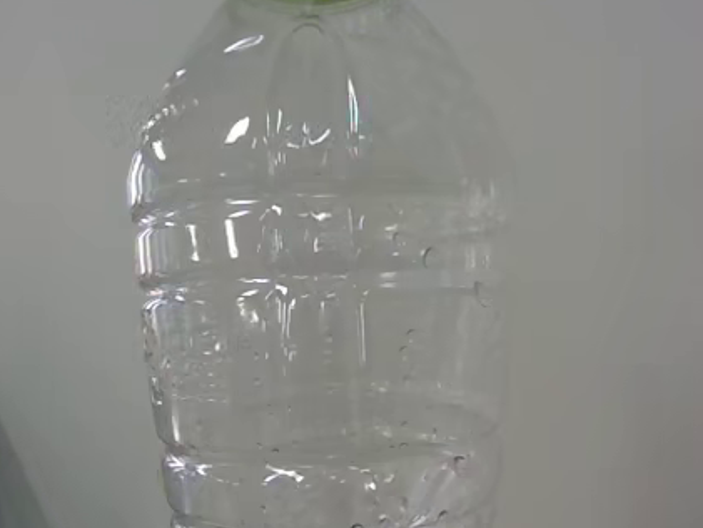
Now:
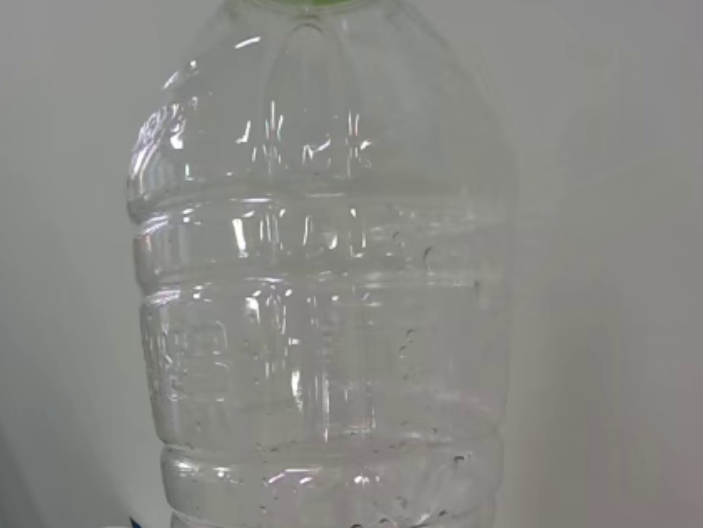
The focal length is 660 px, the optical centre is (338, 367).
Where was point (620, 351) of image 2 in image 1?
[586, 478]
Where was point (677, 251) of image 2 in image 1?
[612, 397]
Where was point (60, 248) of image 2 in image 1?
[116, 404]
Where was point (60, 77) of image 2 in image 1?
[112, 267]
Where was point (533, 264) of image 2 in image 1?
[506, 410]
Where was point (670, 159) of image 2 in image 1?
[593, 328]
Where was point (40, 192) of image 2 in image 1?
[97, 358]
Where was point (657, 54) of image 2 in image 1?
[568, 253]
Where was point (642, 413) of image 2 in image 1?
out of view
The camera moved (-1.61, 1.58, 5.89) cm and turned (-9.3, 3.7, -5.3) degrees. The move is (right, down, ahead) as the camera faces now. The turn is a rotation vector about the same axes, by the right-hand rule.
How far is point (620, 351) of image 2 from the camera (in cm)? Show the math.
Same point in image 1: (586, 478)
Lens distortion: small
With the camera's turn undone = (586, 478) rotated by (9.3, -3.7, 5.3) degrees = (529, 388)
Parallax in x = 529 - 620 = -91 px
Pixels from centre = 529 - 338 = 191 px
Depth = (focal length * move right - pixels from centre * move ahead) / parallax = (660 * (-1.61) - 191 * 5.89) / (-91) = (-1062.6 - 1124.99) / (-91) = -2187.59 / (-91) = 24.0 cm
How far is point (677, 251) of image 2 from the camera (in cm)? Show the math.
Same point in image 1: (612, 397)
Lens distortion: small
With the camera's turn undone = (612, 397) rotated by (9.3, -3.7, 5.3) degrees = (565, 313)
Parallax in x = 565 - 677 = -112 px
Pixels from centre = 565 - 338 = 227 px
Depth = (focal length * move right - pixels from centre * move ahead) / parallax = (660 * (-1.61) - 227 * 5.89) / (-112) = (-1062.6 - 1337.03) / (-112) = -2399.63 / (-112) = 21.4 cm
